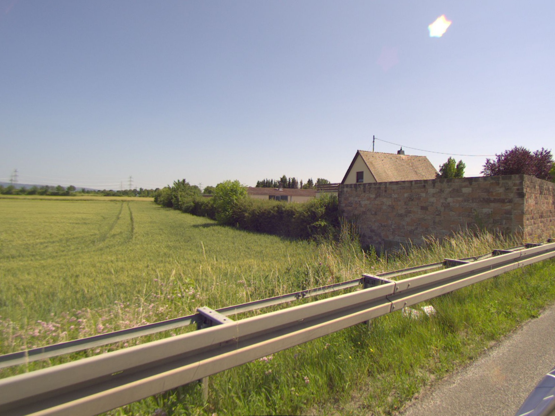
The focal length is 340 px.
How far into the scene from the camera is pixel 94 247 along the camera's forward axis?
16894 mm

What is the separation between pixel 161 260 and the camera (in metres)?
11.5

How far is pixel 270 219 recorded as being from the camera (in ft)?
76.6

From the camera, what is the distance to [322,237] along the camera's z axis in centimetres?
1644

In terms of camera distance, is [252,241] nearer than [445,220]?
No

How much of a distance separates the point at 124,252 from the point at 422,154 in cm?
3888

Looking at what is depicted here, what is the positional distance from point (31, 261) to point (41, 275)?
13.0 feet

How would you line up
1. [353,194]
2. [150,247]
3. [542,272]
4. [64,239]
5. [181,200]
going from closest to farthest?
[542,272] < [150,247] < [353,194] < [64,239] < [181,200]

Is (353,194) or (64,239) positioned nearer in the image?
(353,194)

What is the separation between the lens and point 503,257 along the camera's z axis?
531cm

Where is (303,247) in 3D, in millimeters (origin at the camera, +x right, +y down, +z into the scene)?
(1178, 1709, 15511)

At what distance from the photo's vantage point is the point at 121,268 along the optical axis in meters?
9.72

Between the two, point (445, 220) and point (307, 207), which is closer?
point (445, 220)

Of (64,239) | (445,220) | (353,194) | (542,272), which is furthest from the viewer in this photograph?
(64,239)

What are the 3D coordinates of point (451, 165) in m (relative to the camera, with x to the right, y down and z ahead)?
(20.39, -4.83, 40.12)

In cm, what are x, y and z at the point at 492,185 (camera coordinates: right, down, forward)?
(645, -63, 1026)

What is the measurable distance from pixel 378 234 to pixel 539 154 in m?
26.0

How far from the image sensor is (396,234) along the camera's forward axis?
1399cm

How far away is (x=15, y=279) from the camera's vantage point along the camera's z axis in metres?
7.98

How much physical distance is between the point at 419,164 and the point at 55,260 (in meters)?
38.9

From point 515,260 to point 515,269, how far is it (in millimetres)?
1156

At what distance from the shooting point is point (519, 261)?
588 cm

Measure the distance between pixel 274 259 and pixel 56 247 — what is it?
11.7 meters
